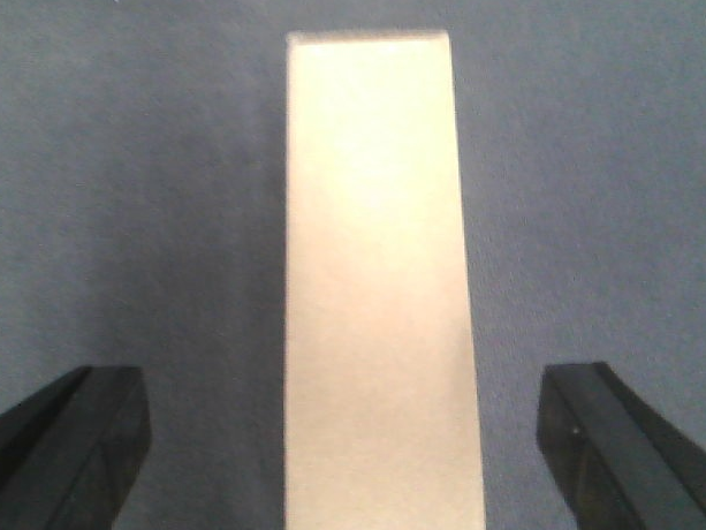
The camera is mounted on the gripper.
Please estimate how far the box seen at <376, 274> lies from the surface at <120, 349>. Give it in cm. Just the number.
18.9
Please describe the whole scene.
A long, light tan object resembling a cardboard box or block lies on a dark grey surface and extends beyond the bottom edge of the view. Two dark gripper fingers appear at the lower left and lower right, with the object between them. The far end of the object looks brighter than the near end, and no other distinct items are apparent.
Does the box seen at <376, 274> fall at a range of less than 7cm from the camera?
no
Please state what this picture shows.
The picture shows a plain, light brown rectangular object on a dark grey surface, with a dark gripper finger on either side in the foreground.
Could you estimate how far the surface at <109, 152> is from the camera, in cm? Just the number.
30.8
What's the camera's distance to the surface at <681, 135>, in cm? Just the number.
34.1
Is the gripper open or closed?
The gripper is open.
